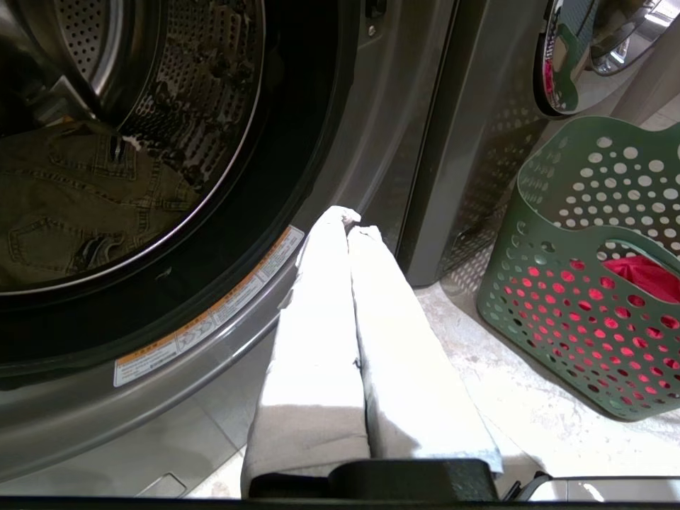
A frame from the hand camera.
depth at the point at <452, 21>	44.8 cm
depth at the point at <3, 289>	38.3 cm
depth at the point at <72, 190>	52.7 cm
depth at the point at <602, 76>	72.4 cm
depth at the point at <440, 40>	43.2 cm
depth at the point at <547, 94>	62.3 cm
